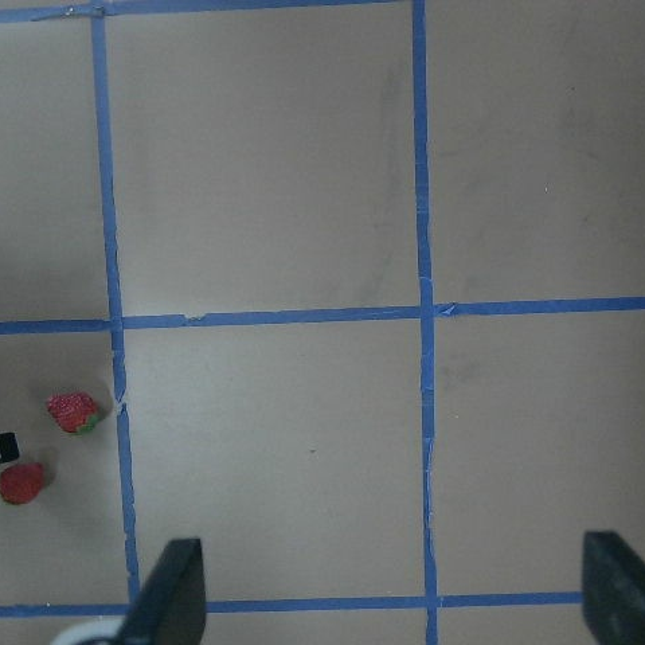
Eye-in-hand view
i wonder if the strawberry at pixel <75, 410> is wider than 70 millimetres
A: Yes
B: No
B
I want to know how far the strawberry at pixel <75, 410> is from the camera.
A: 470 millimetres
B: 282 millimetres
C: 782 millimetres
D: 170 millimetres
A
